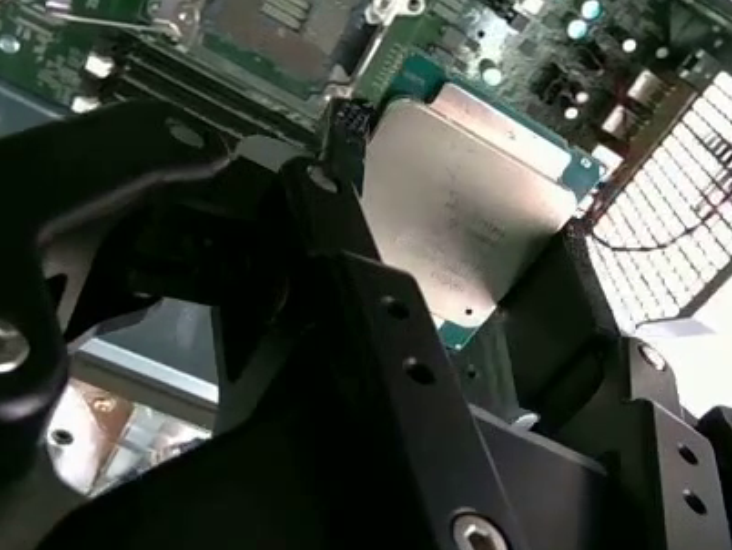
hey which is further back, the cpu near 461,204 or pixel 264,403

The cpu near 461,204

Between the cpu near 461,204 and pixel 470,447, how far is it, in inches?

3.1 in

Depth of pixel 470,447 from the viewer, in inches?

3.0 in

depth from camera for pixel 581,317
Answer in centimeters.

13.6 cm

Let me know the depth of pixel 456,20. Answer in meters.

0.322 m

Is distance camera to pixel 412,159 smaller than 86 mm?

No

